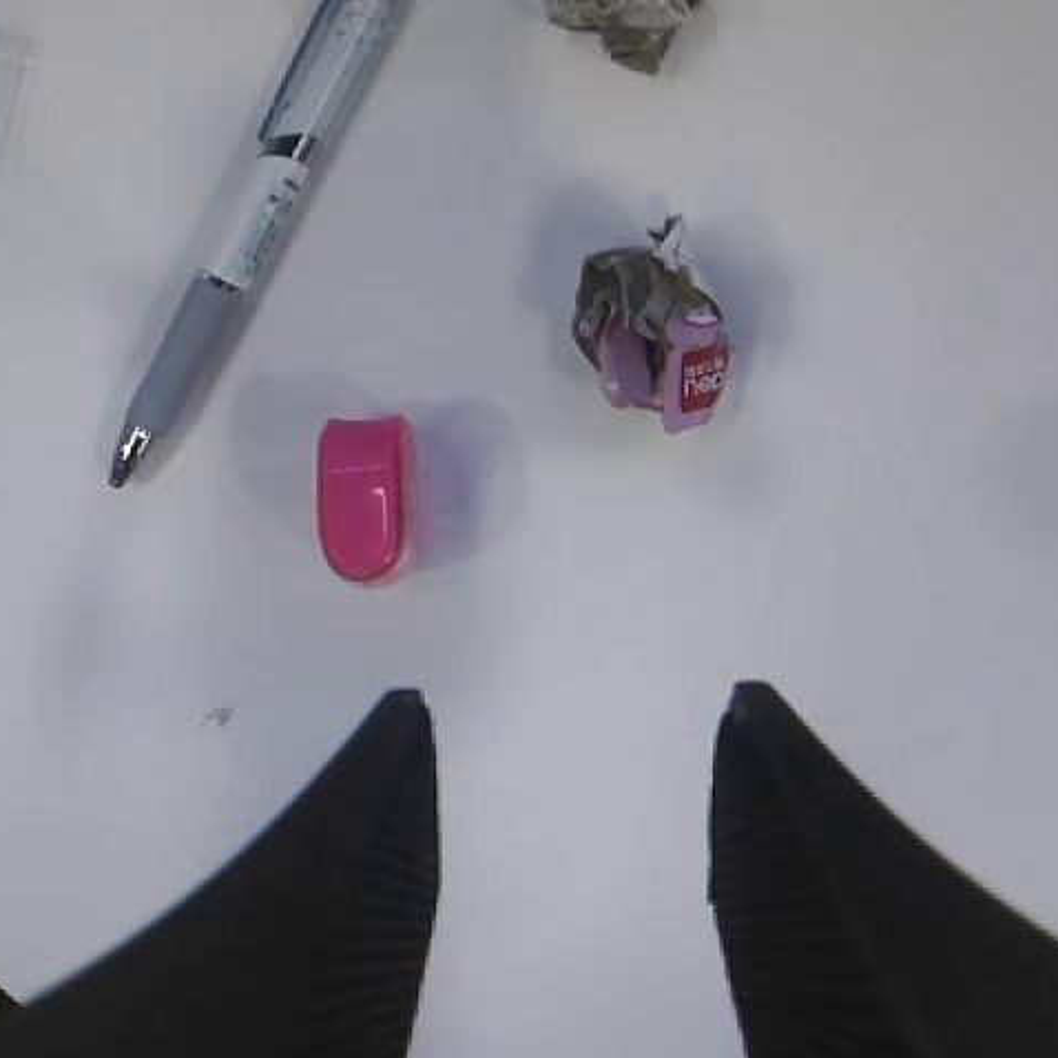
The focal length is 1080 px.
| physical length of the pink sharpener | 0.037 m |
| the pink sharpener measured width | 0.020 m |
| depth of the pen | 0.260 m |
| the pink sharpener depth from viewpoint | 0.240 m |
